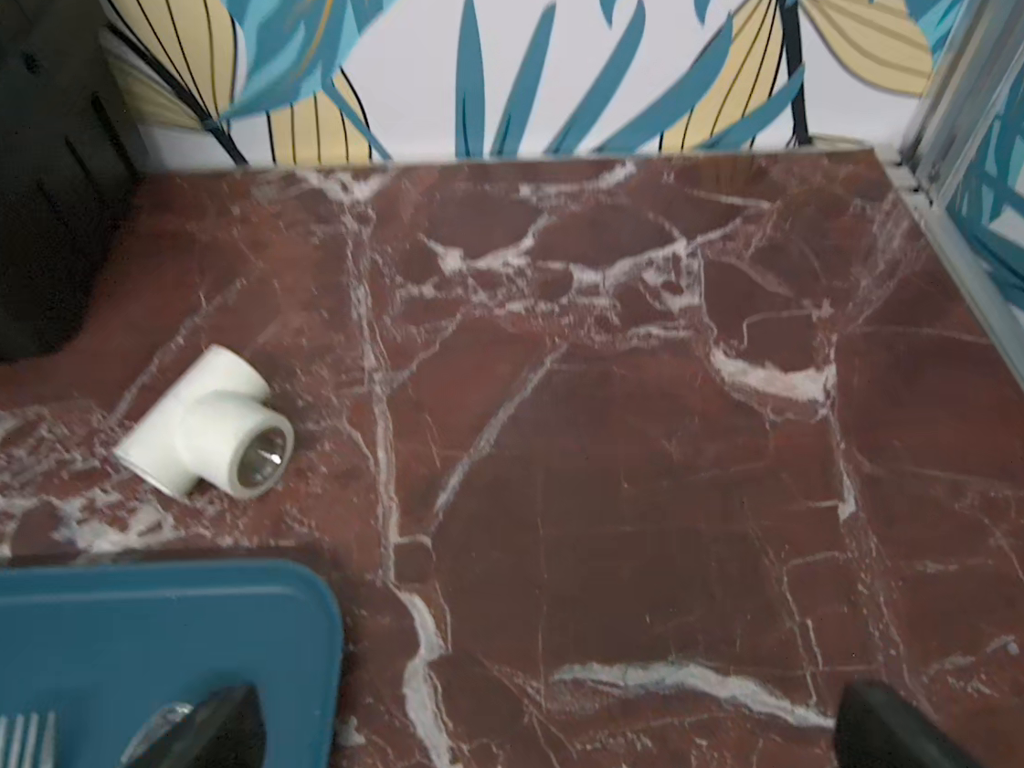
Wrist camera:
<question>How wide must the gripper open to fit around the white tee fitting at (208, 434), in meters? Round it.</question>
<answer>0.06 meters</answer>
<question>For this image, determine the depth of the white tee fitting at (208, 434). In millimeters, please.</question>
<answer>263 millimeters</answer>
